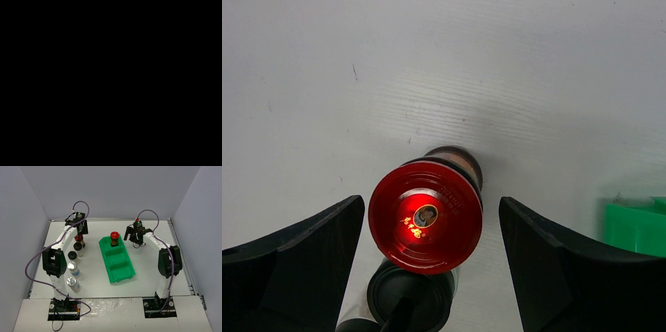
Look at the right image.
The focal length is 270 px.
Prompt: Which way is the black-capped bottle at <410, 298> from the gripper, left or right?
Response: left

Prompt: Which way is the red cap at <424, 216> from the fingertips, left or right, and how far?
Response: left: 4 millimetres

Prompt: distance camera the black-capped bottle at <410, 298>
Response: 185 millimetres

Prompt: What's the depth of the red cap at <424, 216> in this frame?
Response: 148 millimetres

